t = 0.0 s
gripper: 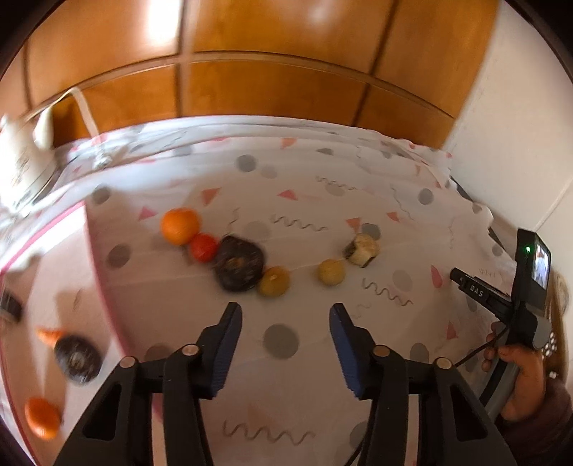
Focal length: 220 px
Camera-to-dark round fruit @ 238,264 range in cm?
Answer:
approximately 18.5 cm
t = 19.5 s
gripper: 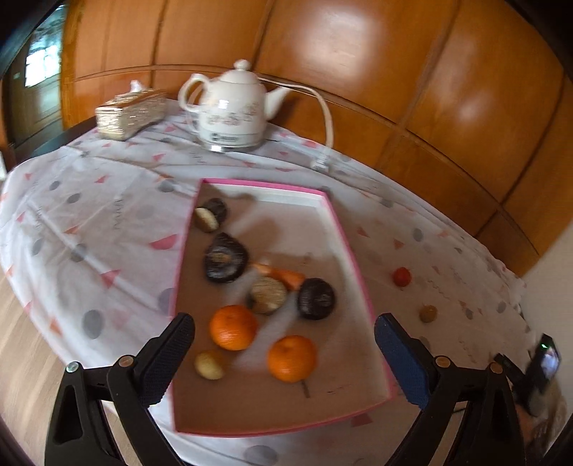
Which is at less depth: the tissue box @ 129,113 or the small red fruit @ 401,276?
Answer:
the small red fruit
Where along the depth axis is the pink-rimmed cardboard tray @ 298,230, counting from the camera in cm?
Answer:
approximately 30.2 cm
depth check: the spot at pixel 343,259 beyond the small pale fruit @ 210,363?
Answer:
yep
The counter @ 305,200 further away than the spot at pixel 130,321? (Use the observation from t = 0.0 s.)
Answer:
yep
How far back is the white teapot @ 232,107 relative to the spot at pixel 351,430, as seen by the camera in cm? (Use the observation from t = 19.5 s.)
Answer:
approximately 19.3 cm
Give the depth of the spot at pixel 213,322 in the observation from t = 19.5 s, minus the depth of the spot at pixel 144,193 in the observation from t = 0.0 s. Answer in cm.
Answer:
-7.6 cm
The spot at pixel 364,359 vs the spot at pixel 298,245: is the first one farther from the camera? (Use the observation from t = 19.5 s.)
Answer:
nope
